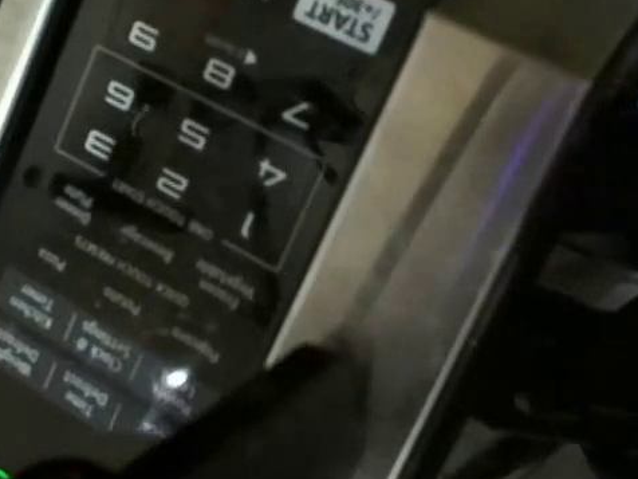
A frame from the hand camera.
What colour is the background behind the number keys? Black
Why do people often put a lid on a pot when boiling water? A lid traps heat, so the water boils faster and uses less energy.
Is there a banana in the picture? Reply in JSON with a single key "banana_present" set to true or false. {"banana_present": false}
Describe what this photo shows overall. The photo is a blurry close-up of a microwave's keypad, seen upside down and at a tilt. Number keys, a start button and preset labels are visible, with a shiny metallic strip beside them. A dark shape reaches in from the bottom of the view.
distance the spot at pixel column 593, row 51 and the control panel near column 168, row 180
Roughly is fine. Around 10 cm, point to point.
